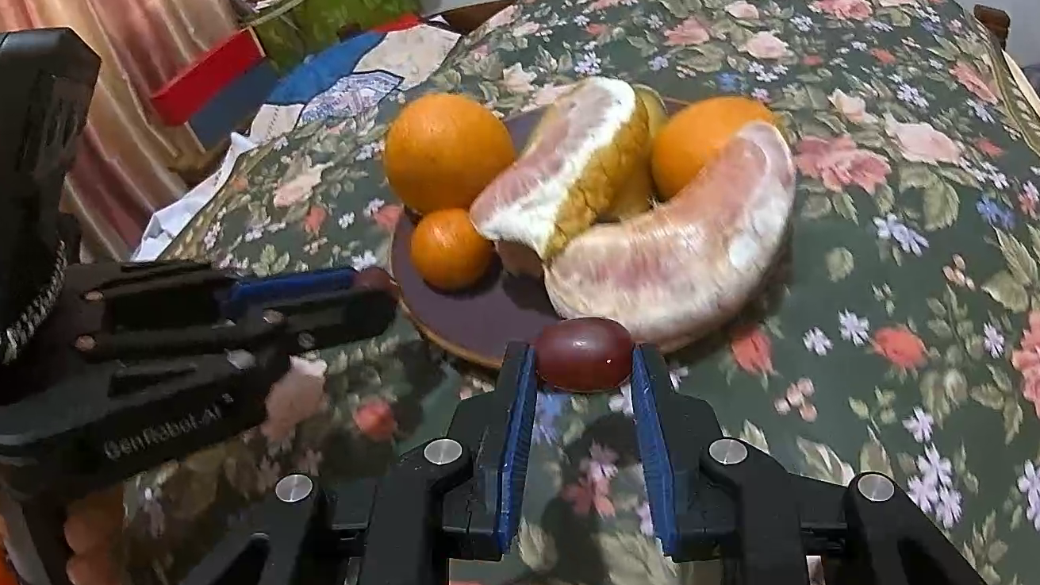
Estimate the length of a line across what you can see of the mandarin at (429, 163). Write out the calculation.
True span ≈ 6.0 cm
Edge pixels: (397, 195), (486, 107)
Apparent span = √((486 - 397)² + (195 - 107)²) = 125 px
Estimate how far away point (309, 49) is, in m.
1.356
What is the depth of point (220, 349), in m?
0.099
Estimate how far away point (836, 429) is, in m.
0.139
